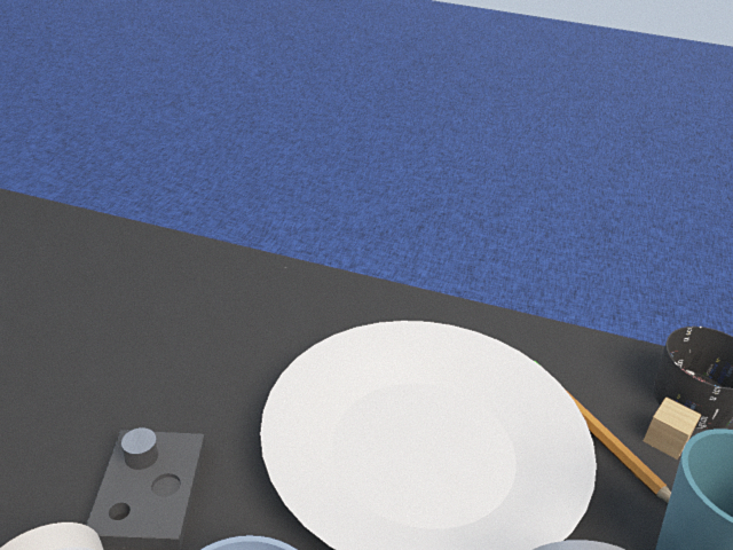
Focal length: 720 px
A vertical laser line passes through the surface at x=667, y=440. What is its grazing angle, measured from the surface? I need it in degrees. 0 deg
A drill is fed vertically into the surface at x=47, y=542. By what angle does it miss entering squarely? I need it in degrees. 11 deg
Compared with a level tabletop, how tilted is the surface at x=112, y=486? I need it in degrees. 0 deg
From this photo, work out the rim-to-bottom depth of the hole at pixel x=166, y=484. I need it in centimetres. 0.3 cm
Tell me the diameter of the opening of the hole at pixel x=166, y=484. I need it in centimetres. 1.6 cm
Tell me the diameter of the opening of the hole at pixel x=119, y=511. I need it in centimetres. 1.2 cm
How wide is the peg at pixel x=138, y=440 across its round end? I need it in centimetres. 1.9 cm
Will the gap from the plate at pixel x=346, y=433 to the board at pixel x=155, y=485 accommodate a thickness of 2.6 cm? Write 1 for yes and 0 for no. 1
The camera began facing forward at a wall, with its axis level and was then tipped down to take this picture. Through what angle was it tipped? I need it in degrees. 36 deg
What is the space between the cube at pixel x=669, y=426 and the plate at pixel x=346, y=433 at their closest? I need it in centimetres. 4.7 cm
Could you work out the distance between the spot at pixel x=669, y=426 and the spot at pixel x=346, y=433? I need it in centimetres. 20.7 cm
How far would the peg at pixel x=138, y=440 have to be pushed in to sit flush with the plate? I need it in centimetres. 1.4 cm
